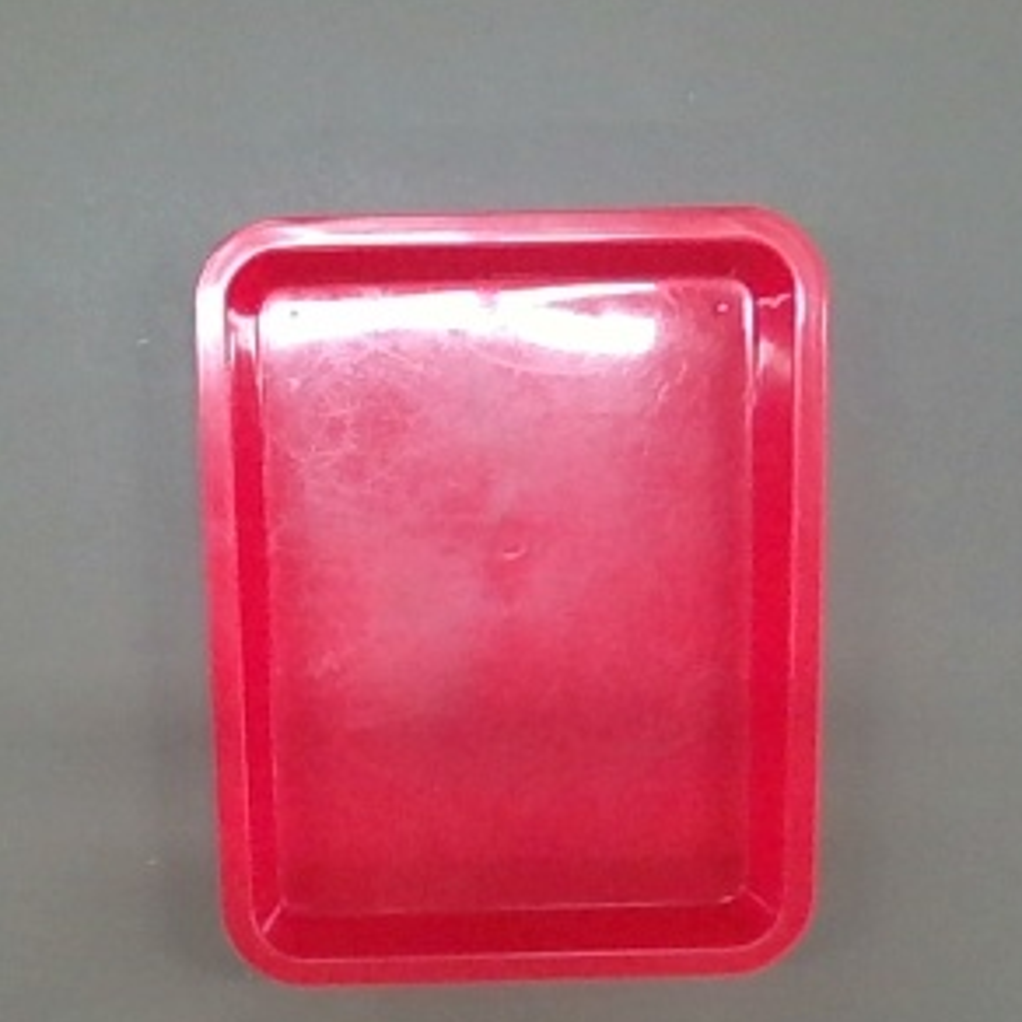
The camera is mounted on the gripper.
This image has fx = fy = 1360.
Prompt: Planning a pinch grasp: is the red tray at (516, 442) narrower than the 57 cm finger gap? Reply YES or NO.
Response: YES.

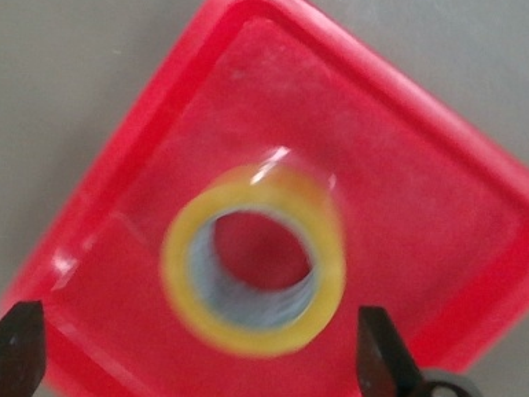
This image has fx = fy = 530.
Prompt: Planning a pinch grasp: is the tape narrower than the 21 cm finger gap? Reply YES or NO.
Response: YES.

